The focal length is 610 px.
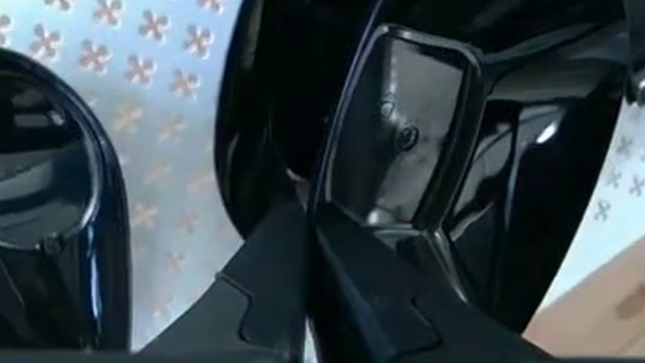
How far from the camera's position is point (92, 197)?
0.14m

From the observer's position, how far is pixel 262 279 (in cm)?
7.4

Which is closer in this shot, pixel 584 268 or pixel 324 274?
pixel 324 274

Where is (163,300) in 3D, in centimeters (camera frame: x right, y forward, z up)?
(-4.2, 16.0, -3.1)

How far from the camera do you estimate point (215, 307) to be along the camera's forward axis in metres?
0.07

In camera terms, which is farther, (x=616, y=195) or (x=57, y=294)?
(x=616, y=195)

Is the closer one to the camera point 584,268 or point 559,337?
point 584,268

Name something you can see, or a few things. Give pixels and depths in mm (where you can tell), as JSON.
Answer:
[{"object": "wavy black plate", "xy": [477, 68]}, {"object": "teardrop plate", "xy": [2, 191], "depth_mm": 130}]

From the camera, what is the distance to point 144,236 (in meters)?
0.15

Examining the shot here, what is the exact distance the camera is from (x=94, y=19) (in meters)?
0.14

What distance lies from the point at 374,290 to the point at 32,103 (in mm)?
95

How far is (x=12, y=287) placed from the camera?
0.430 feet

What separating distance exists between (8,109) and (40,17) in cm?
2.2

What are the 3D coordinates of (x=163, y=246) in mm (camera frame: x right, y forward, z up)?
(-42, 156, -17)

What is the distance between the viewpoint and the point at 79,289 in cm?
13.5

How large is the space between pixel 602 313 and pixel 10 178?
444mm

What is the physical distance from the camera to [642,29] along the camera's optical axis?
0.19 metres

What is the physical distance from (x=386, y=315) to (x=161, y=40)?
0.328 feet
